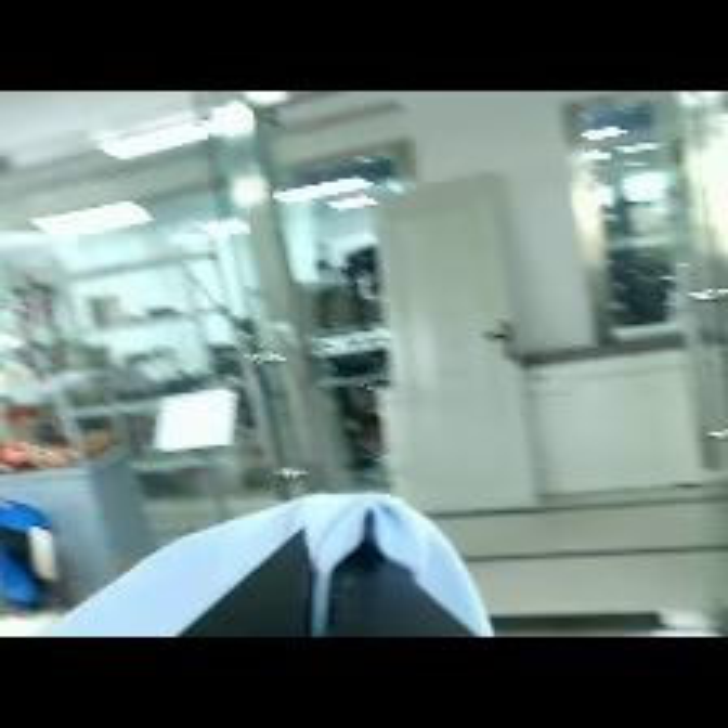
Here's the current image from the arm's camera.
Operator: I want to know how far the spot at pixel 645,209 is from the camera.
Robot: About 367.1 cm.
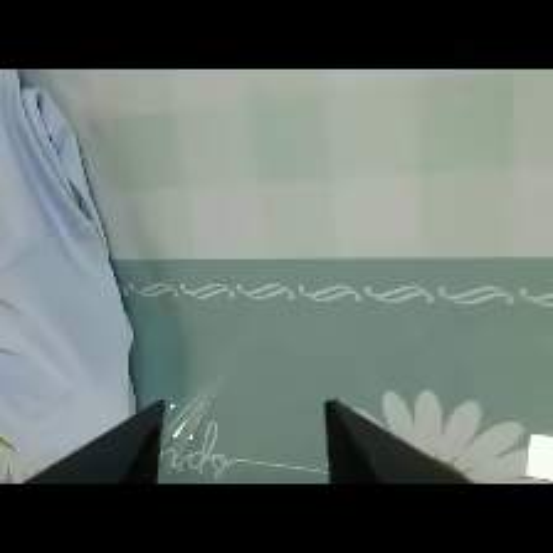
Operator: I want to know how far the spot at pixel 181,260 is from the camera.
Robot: About 32.3 cm.
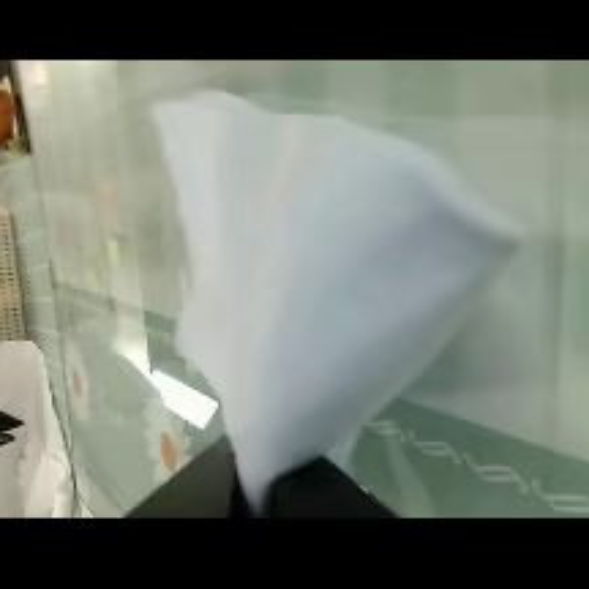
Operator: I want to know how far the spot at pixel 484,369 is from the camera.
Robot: About 25.1 cm.
